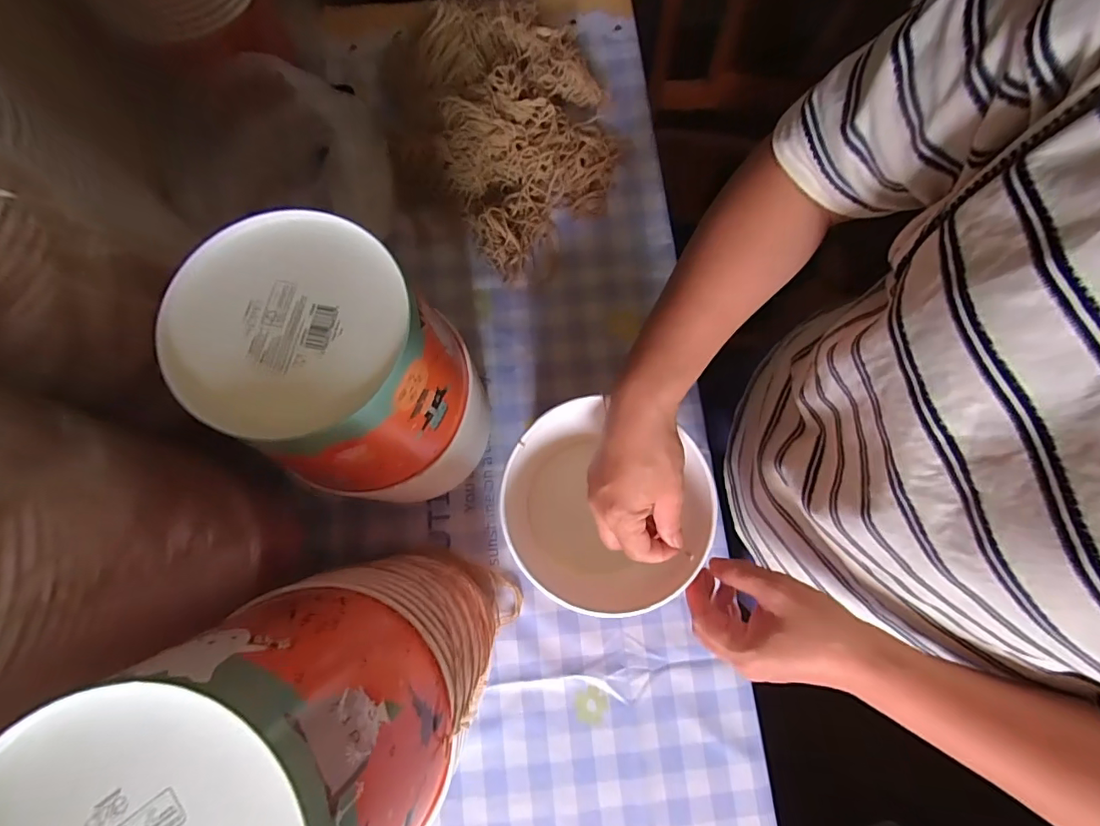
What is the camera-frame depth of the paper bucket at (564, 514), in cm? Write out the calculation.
Opposite edges: (600, 395), (600, 617)
Physical size across the line of sight ~ 19.6 cm
Apparent size = 617 - 395 = 222 px
Focal length ~ 500 px
Depth = focal length * physical size / apparent size = 500 * 19.6 / 222 = 44.1 cm
